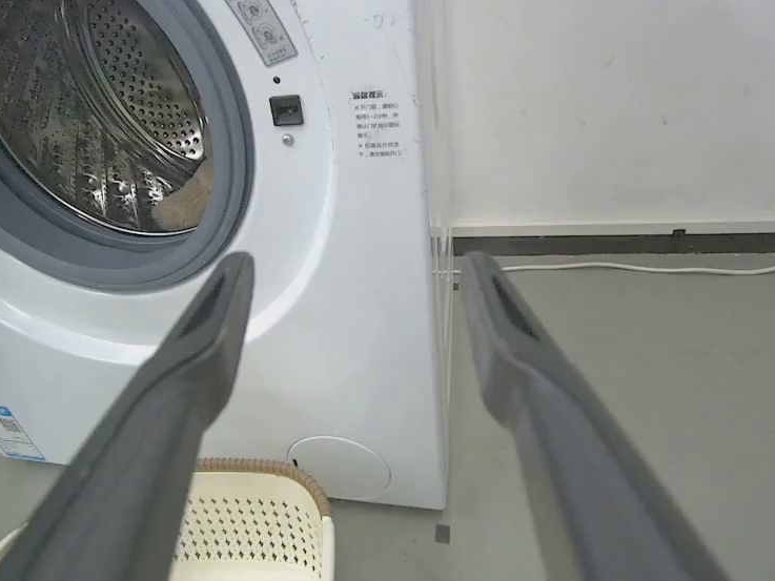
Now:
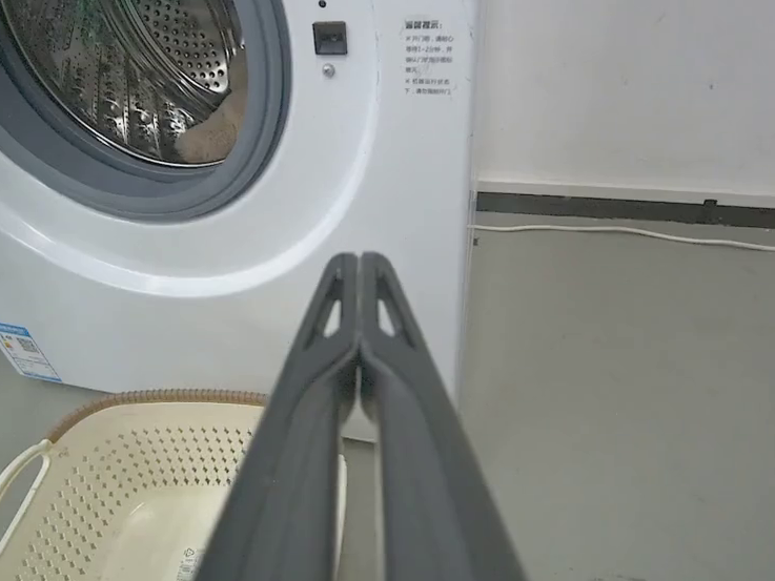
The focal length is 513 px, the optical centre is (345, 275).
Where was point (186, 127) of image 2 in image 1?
[164, 195]
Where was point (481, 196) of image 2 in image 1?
[457, 242]
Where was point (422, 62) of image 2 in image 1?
[371, 128]
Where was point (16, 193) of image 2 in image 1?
out of view
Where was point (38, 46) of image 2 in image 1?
[15, 128]
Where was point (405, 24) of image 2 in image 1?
[353, 95]
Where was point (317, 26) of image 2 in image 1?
[273, 100]
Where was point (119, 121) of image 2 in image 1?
[97, 193]
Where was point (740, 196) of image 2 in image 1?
[707, 224]
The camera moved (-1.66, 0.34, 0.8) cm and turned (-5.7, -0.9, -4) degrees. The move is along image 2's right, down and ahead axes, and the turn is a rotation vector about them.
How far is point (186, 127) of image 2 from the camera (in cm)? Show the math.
Same point in image 1: (164, 195)
Lens distortion: small
Without the rotation = (164, 195) rotated by (5.7, 0.9, 4) degrees = (177, 130)
Shift in x = 177 - 186 = -9 px, too small to triangulate
Estimated depth: about 69.4 cm
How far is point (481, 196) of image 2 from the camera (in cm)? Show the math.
Same point in image 1: (457, 242)
Lens distortion: small
Without the rotation = (457, 242) rotated by (5.7, 0.9, 4) degrees = (471, 198)
Shift in x = 471 - 481 = -10 px
Pixels from centre = 471 - 345 = 126 px
Depth = (focal length * move right - pixels from centre * move ahead) / shift = (513 * (-1.66) - 126 * 0.8) / (-10) = (-851.58 - 100.8) / (-10) = -952.38 / (-10) = 95.2 cm
